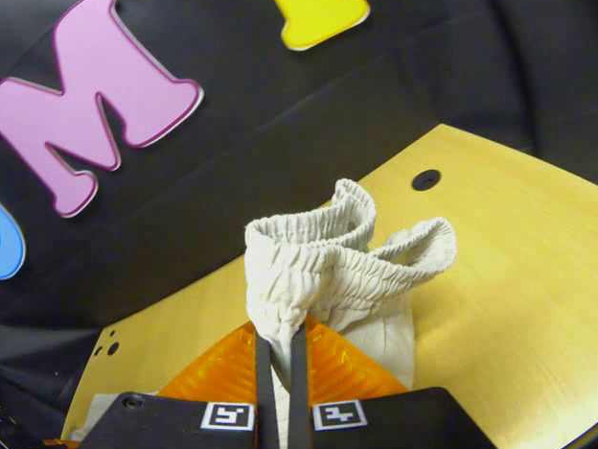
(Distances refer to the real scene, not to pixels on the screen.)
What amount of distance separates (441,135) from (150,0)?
584mm

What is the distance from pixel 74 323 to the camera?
63.5 centimetres

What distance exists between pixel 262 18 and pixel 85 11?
284 millimetres

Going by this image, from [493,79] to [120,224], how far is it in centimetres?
81.0

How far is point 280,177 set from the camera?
544 millimetres

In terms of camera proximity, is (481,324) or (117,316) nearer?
(481,324)

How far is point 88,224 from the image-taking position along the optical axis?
48.1 cm

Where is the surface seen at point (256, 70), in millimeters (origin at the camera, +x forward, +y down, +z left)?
(415, -265, 63)

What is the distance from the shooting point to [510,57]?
430 millimetres

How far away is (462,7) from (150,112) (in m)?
0.625

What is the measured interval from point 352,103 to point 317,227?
0.417 meters

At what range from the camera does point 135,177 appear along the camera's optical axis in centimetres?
45.9

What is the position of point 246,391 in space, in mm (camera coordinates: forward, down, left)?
(83, 60, 15)

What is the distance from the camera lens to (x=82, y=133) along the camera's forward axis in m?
0.384

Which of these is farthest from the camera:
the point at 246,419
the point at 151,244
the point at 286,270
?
the point at 151,244

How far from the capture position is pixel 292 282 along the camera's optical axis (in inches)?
4.95

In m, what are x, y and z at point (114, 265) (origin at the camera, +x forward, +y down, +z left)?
(0.554, 0.108, 0.376)

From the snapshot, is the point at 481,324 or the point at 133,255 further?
the point at 133,255

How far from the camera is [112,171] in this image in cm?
43.8

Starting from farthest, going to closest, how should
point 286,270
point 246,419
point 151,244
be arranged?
1. point 151,244
2. point 286,270
3. point 246,419

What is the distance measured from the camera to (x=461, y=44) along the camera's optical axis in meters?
0.454

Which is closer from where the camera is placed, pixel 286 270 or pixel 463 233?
pixel 286 270

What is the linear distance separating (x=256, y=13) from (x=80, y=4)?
290 mm
